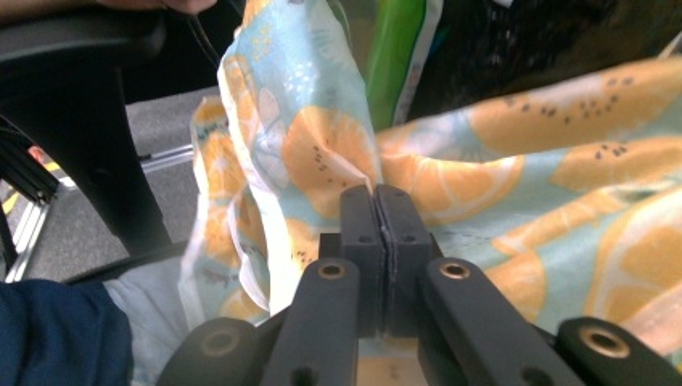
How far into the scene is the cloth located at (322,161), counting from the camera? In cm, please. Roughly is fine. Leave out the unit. 12
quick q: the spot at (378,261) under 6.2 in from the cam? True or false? true
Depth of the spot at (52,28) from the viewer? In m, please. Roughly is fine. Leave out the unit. 0.27
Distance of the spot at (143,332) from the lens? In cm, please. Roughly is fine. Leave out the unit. 25
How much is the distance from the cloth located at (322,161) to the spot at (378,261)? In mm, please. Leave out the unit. 46
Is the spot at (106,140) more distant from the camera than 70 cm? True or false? false
